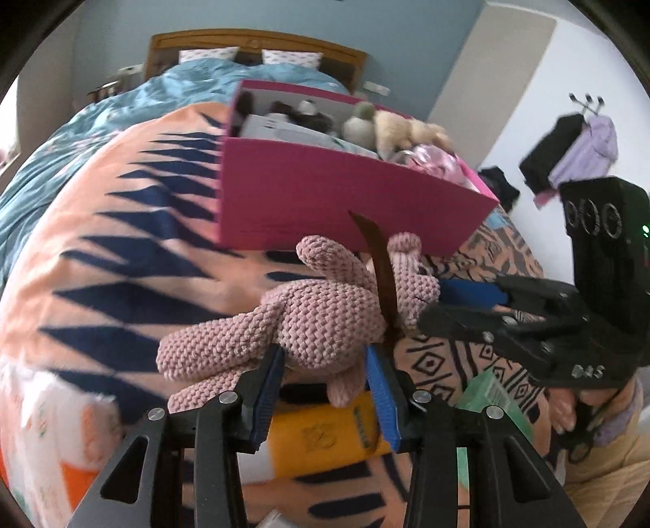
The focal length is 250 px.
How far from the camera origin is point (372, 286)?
0.14 m

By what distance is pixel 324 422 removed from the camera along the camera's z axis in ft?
0.45

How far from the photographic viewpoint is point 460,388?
0.20m

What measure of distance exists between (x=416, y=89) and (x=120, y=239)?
2.58 m

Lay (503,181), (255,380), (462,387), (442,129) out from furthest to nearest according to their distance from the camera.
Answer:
(503,181), (442,129), (462,387), (255,380)

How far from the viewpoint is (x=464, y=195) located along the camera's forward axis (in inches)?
8.35

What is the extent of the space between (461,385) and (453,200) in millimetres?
181

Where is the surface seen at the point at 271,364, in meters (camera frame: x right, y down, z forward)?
(-0.023, 0.032, 0.098)

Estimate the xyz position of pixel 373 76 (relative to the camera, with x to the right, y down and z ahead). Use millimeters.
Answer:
(410, -1832, 1585)

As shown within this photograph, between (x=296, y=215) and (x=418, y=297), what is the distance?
4.68 inches

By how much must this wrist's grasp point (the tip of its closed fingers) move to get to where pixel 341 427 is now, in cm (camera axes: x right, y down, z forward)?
(1.0, 5.4, 1.0)

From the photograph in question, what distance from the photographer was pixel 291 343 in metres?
0.11

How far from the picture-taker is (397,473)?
0.463ft

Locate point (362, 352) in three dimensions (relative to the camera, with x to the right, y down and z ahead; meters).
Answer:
(0.018, 0.034, 0.124)

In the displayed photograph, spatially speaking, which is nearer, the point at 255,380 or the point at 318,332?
the point at 255,380

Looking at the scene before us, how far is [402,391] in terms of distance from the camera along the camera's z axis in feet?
0.26

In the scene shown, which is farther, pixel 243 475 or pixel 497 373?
pixel 497 373

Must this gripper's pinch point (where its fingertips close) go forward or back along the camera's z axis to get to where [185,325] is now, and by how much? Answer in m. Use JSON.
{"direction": "forward", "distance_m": 0.030}

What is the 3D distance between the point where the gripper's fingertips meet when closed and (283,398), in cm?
5.7

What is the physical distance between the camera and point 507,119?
1170 millimetres

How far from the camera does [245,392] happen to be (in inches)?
3.12

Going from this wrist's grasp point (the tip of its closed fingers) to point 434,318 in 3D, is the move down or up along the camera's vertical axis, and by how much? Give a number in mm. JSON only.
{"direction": "up", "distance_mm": 19}

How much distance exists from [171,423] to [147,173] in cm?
31.0

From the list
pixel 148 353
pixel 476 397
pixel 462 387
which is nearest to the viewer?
pixel 148 353

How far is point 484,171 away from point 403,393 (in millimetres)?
1913

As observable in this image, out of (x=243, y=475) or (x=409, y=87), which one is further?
(x=409, y=87)

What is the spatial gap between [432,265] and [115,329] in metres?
0.33
